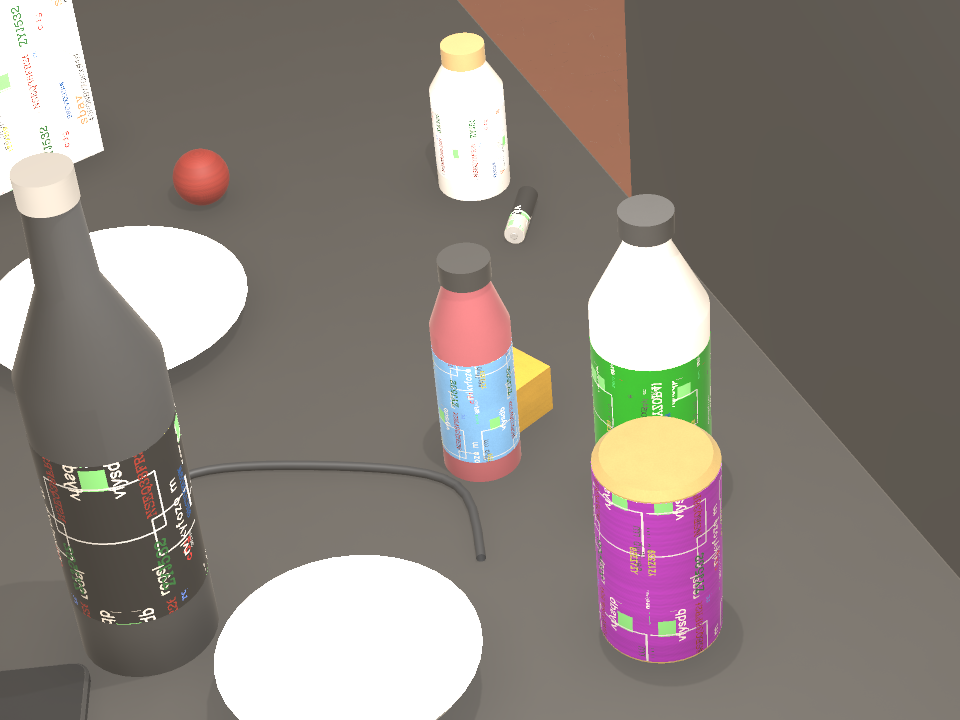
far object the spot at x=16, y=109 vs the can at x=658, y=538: the spot at x=16, y=109
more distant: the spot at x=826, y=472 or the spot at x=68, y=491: the spot at x=826, y=472
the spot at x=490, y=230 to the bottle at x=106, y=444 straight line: 1.5 ft
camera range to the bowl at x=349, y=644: 3.8 ft
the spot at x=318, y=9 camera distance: 5.7 ft
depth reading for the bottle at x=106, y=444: 3.5 ft
